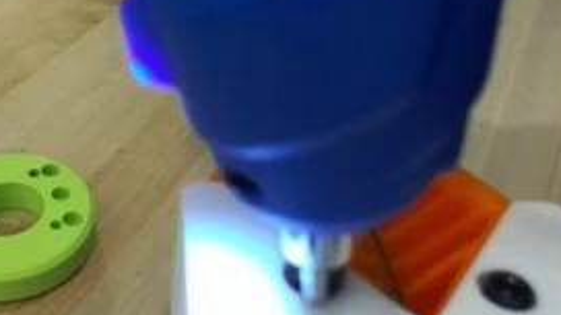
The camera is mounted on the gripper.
Would you say the spot at pixel (21, 108) or the spot at pixel (312, 278) is farther from the camera? Format: JSON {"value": "spot at pixel (21, 108)"}
Can you estimate how far the spot at pixel (21, 108) is from the spot at pixel (312, 278) (inches)? Format: JSON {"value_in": 14.6}
how far away is the spot at pixel (529, 258) from the camera in this shot
Use inches. Format: JSON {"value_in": 4.2}
Which lies at the greater depth: the spot at pixel (196, 252) or the spot at pixel (62, 303)? Format: JSON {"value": "spot at pixel (62, 303)"}
What depth would a depth sensor at the camera report for the spot at pixel (401, 40) (inches)? Format: JSON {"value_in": 3.1}
Say the depth of the spot at pixel (320, 295). Use inches. Format: JSON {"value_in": 4.0}
Next, the distance between the spot at pixel (62, 303) and the spot at pixel (529, 258). Use inches. Format: JSON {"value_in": 10.8}
Could you work out the distance between the spot at pixel (320, 295) and the spot at pixel (401, 40) (inches)? Format: JSON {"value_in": 1.5}
